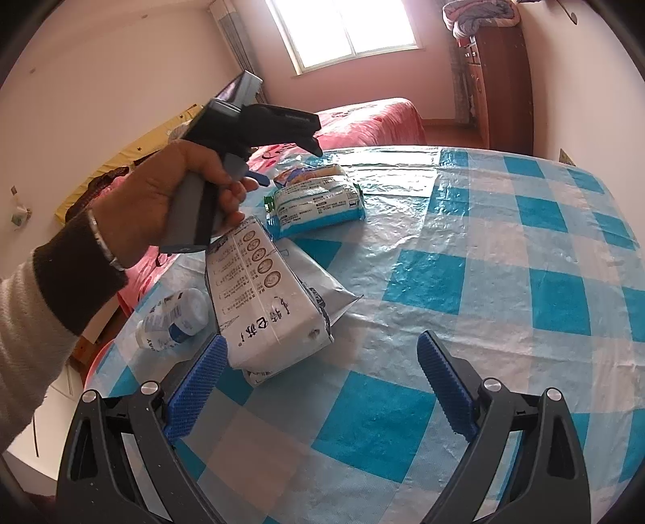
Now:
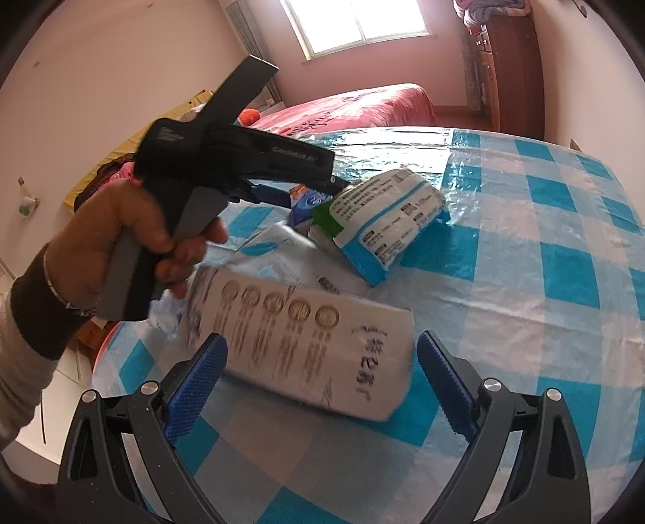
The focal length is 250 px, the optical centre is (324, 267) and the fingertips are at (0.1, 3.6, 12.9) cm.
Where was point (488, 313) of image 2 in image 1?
[473, 348]
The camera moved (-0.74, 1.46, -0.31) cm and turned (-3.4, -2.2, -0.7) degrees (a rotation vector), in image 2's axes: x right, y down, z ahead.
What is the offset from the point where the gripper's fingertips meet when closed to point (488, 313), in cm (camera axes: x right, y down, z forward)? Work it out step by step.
Match in image 1: (473, 348)
Lens distortion: too large to triangulate
Depth ≈ 13.0 cm
Right of the camera ≈ 10.3 cm
Down from the camera ≈ 2.9 cm
Offset = (right, down, depth) - fingertips = (10.3, 2.9, 13.0) - (0.1, 3.6, 12.9) = (10.2, -0.7, 0.1) cm
Between the fingers? no
